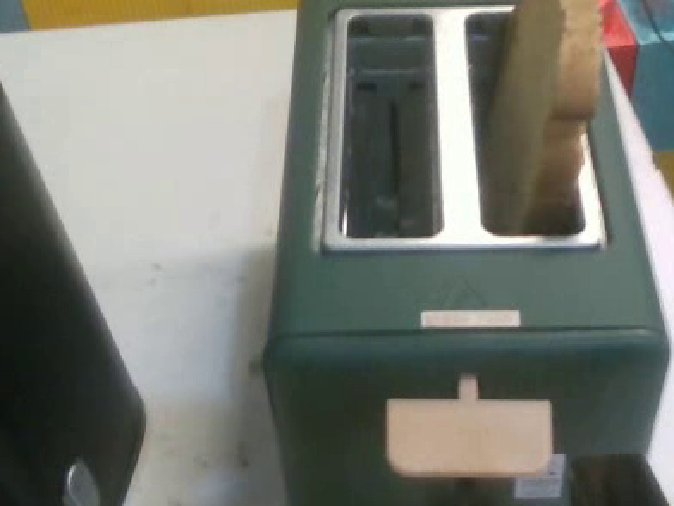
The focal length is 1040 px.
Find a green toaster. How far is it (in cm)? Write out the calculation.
Position in the image: (447, 357)
Edges: (274, 295), (640, 228)
Apparent span = sqrt((640 - 274)^2 + (295 - 228)^2) = 372 px
Actual span: about 12.3 cm
Depth = focal length * actual span / apparent span = 1040 * 12.3 / 372 = 34.4 cm
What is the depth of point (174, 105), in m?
0.644
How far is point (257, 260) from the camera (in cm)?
55.7
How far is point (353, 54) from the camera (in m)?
0.428
